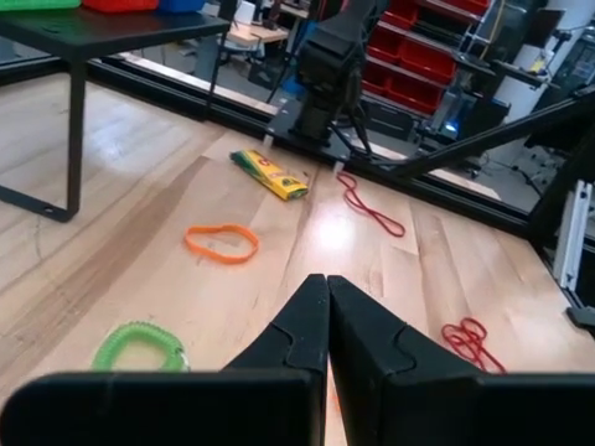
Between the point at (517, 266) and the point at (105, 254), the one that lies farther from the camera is the point at (517, 266).
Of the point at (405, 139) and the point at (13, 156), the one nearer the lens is the point at (13, 156).
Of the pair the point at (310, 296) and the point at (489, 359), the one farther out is the point at (489, 359).
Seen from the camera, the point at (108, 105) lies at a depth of 0.520 meters.
